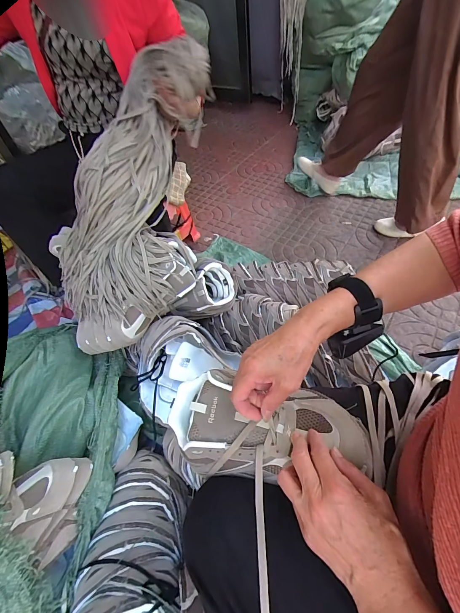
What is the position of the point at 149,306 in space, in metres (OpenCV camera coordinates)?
(-0.166, 0.000, 0.597)

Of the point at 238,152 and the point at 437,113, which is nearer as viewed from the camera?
the point at 437,113

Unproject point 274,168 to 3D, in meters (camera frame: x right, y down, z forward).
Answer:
(0.235, -0.733, 1.531)

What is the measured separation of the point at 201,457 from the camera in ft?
1.19

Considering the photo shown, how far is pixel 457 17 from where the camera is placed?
0.63 metres

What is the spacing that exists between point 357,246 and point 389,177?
526mm

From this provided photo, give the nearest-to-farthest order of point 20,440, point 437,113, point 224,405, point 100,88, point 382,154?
1. point 224,405
2. point 20,440
3. point 100,88
4. point 437,113
5. point 382,154

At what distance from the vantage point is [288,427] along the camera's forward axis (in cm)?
36.7

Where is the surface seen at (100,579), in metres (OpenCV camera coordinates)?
(-0.201, 0.423, 0.448)

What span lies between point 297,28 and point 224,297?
160.3 cm

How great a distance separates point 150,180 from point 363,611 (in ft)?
2.36

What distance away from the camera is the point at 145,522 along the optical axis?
516mm

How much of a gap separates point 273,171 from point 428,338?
1.10 meters

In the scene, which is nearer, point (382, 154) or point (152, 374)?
point (152, 374)

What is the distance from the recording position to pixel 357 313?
0.33 meters

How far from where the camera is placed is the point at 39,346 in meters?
0.66

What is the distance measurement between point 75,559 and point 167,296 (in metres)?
0.48

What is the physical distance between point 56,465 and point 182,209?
0.88 m

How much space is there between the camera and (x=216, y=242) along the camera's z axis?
116.3cm

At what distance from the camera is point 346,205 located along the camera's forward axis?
1307 mm

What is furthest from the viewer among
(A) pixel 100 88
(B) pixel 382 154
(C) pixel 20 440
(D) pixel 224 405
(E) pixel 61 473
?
(B) pixel 382 154

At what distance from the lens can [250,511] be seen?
331 mm

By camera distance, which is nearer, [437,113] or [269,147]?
[437,113]
